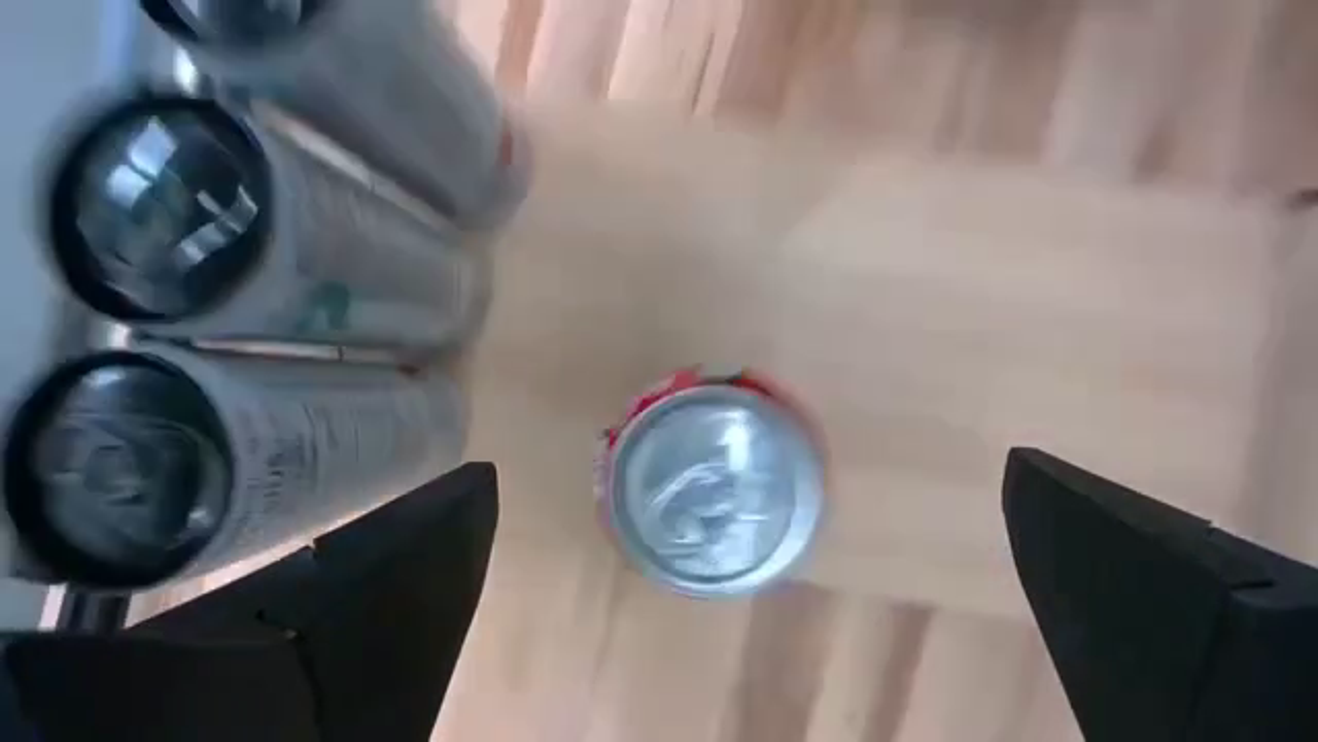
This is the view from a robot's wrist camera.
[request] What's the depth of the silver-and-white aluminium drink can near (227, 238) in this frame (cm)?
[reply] 14.3
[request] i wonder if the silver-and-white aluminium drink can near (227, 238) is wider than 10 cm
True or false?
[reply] False.
